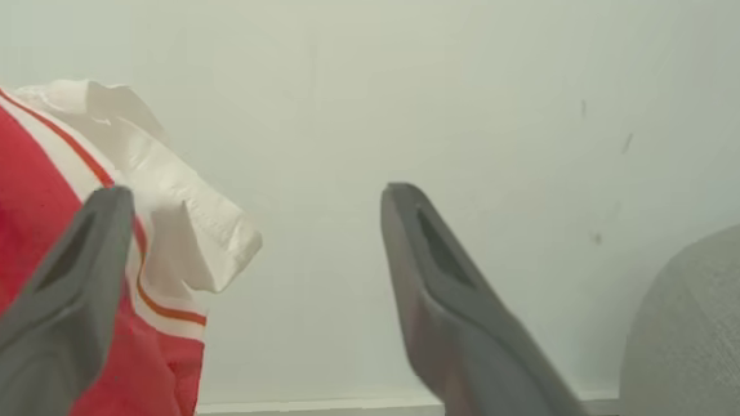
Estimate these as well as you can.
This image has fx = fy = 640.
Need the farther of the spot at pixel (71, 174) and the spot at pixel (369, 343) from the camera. spot at pixel (369, 343)
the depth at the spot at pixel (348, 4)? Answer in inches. 21.9
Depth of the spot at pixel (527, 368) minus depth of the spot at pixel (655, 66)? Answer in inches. -18.6
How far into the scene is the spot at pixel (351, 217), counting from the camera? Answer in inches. 25.1
